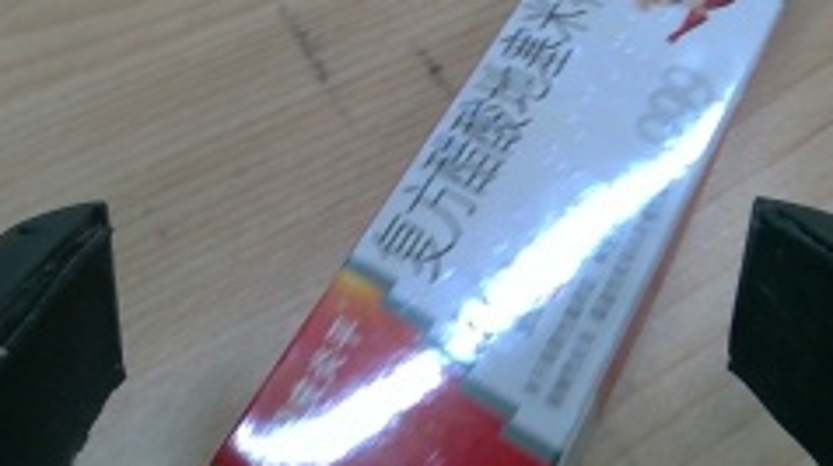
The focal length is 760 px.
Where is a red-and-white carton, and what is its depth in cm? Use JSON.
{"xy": [547, 233], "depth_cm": 11.1}
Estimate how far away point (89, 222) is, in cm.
8.9
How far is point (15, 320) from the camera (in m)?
0.071
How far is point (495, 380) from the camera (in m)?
0.102
